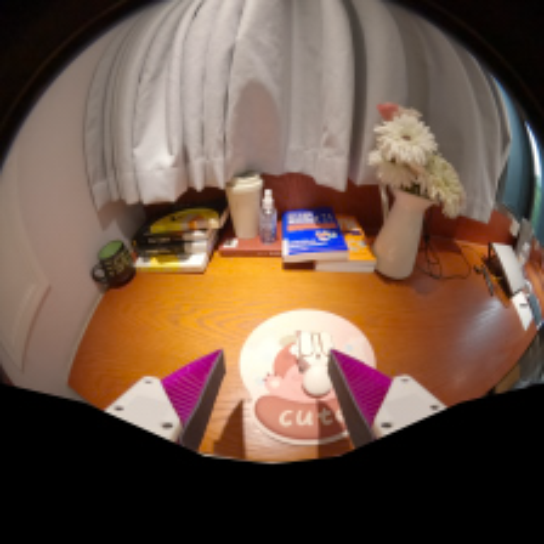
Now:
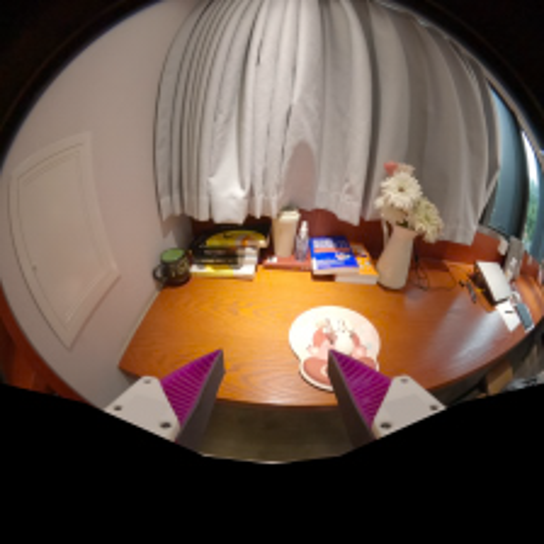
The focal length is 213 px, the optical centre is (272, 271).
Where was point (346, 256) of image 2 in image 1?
[330, 234]
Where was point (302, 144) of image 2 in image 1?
[253, 85]
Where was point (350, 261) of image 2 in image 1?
[337, 241]
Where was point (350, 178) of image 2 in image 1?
[329, 125]
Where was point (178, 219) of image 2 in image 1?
[119, 205]
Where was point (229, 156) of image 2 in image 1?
[156, 118]
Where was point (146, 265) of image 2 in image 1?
[84, 266]
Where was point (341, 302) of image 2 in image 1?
[324, 299]
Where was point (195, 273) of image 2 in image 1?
[139, 268]
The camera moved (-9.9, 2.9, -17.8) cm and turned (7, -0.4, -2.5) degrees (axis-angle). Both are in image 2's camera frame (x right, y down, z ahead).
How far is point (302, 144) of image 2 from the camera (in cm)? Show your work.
Same point in image 1: (253, 85)
Lens distortion: too large to triangulate
Depth by eye ≈ 49.9 cm
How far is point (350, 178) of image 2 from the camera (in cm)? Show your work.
Same point in image 1: (329, 125)
Lens distortion: too large to triangulate
Depth by eye ≈ 53.4 cm
